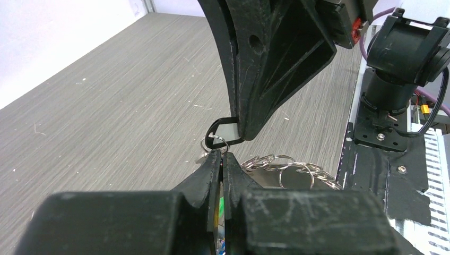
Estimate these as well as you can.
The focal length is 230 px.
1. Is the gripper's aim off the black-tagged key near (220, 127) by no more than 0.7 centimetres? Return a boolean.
false
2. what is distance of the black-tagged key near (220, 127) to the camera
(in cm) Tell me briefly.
About 14.2 centimetres from the camera.
